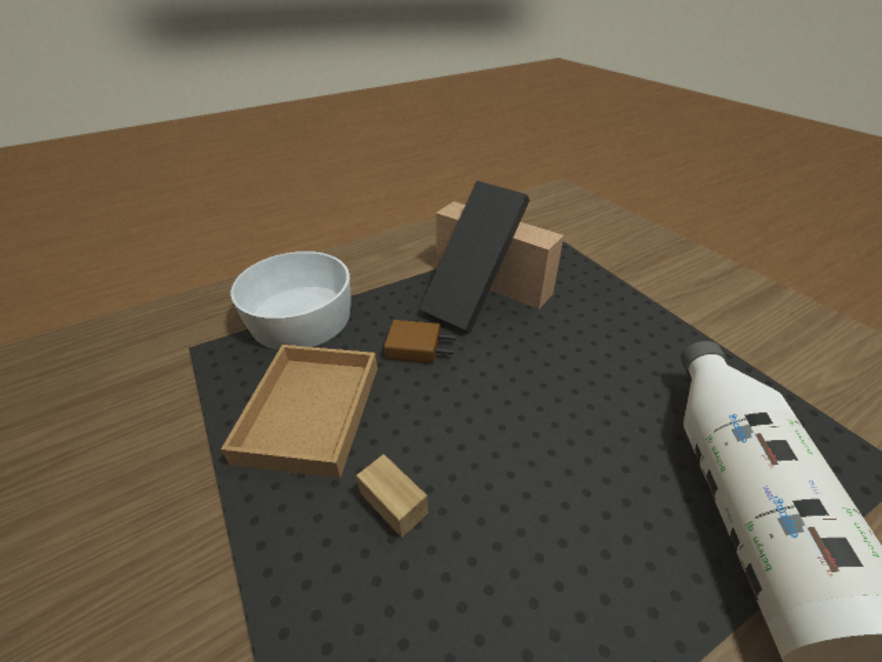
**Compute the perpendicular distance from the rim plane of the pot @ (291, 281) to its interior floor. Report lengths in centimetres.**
4.0 centimeters

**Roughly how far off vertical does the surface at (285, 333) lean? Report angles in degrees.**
7°

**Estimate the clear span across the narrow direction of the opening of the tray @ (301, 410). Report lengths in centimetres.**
7.7 centimeters

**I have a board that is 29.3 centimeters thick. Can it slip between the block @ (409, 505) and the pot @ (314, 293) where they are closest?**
No

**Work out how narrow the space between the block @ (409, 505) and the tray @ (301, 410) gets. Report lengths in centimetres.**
2.0 centimeters

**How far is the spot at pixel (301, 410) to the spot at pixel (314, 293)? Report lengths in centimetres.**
16.0 centimeters

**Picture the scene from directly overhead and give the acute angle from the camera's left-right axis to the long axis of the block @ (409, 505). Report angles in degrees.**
45°

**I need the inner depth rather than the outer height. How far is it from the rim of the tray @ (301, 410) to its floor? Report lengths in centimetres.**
1.6 centimeters

